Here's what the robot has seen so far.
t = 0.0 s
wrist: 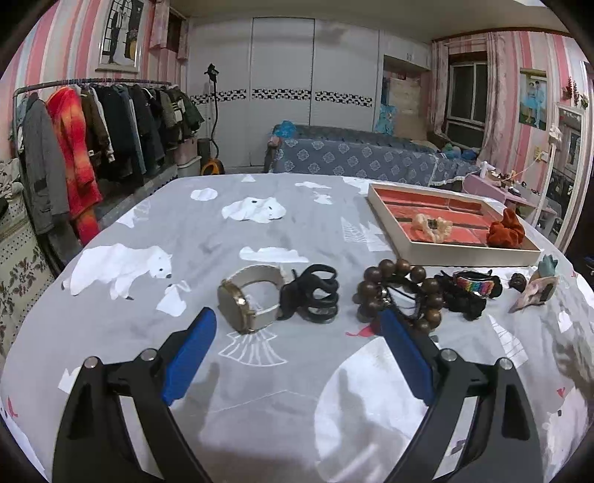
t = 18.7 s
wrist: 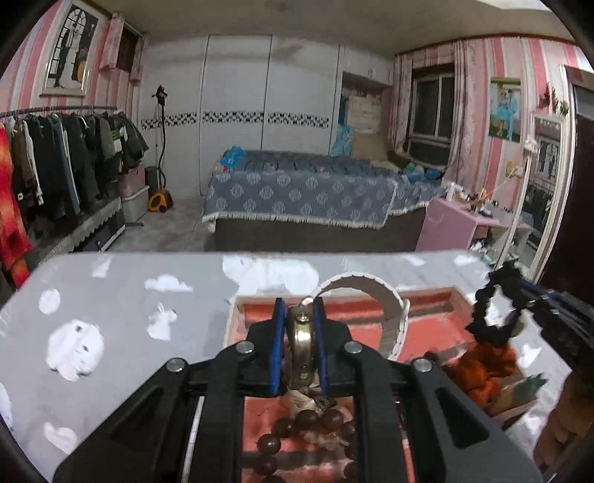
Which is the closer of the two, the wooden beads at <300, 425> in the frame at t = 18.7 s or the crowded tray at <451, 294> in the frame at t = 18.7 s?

The wooden beads is nearer.

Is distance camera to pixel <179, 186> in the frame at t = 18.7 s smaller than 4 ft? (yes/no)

no

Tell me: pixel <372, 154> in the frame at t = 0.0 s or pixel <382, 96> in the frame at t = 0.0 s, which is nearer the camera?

I'd say pixel <372, 154> in the frame at t = 0.0 s.

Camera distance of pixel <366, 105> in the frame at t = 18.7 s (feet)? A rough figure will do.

10 ft, roughly.

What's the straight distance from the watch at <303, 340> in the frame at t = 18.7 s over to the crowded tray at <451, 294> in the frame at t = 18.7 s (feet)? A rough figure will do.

Somewhere around 1 ft.

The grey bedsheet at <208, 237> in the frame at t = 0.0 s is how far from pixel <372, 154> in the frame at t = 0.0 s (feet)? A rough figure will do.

About 5 ft, straight-line.

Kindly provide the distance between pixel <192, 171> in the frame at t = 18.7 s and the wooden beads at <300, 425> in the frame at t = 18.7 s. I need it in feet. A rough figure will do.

Approximately 11 ft.

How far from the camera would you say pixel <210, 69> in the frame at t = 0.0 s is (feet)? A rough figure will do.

It's about 7 ft away.

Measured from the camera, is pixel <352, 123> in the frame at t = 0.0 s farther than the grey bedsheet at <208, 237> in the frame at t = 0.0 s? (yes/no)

yes

